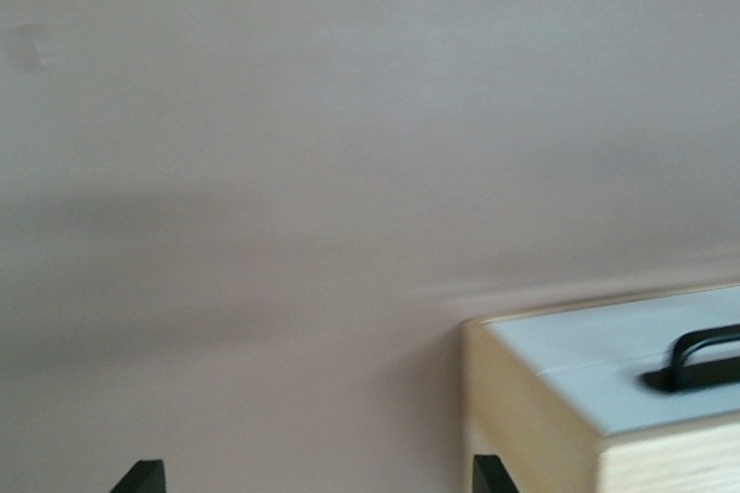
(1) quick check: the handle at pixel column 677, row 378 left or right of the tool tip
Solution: right
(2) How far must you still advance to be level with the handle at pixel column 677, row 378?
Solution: 6.8 in
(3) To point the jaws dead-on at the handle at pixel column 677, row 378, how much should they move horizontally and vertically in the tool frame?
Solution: right 8.7 in / down 0.9 in
